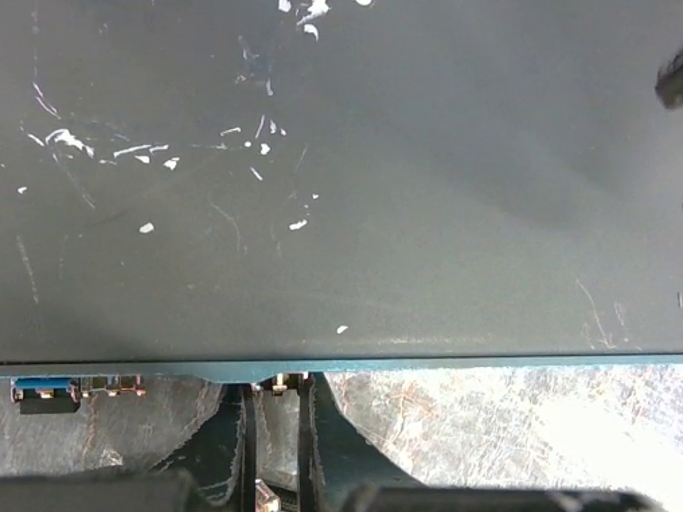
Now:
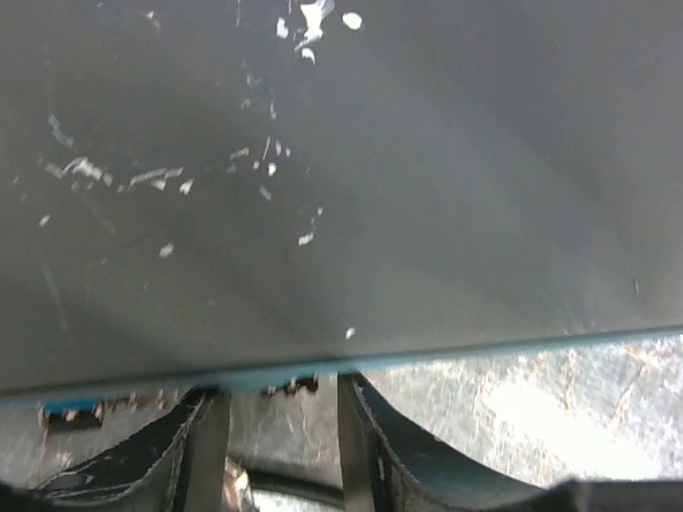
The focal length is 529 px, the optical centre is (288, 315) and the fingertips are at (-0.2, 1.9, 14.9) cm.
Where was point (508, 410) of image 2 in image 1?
[566, 444]
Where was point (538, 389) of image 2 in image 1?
[599, 420]
